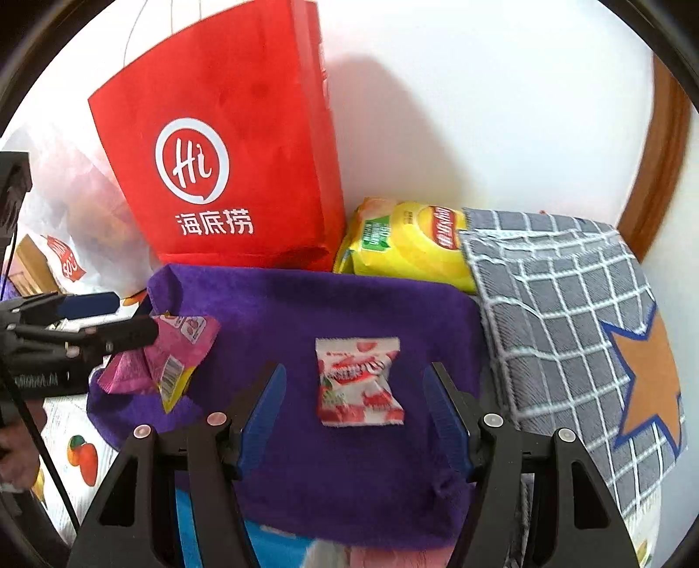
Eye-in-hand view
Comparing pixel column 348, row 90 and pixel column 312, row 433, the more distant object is pixel column 348, row 90.
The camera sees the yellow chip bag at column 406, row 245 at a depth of 25 centimetres.
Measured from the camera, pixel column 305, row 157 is 17 centimetres away.
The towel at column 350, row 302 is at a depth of 25 centimetres.
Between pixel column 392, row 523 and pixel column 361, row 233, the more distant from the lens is pixel column 361, row 233.
